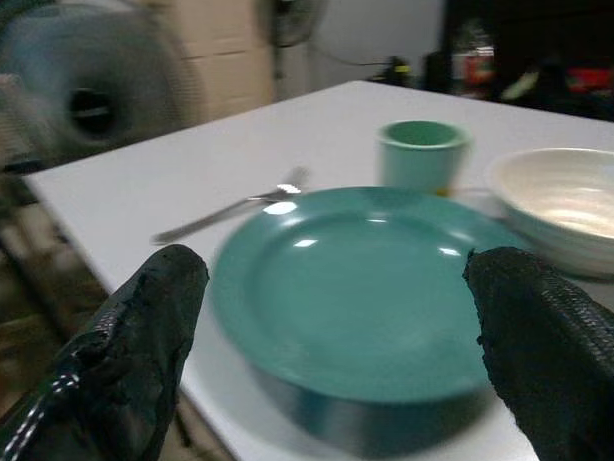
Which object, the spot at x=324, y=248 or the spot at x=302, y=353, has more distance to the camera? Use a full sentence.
In this photo, of the spot at x=324, y=248 and the spot at x=302, y=353, the more distant one is the spot at x=324, y=248.
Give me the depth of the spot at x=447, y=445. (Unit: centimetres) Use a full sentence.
The z-distance from the camera to the spot at x=447, y=445 is 21 cm.
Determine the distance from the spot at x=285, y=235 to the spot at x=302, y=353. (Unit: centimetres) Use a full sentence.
The estimated distance from the spot at x=302, y=353 to the spot at x=285, y=235 is 12 cm.
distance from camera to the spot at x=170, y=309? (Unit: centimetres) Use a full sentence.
From the lens, the spot at x=170, y=309 is about 8 cm away.
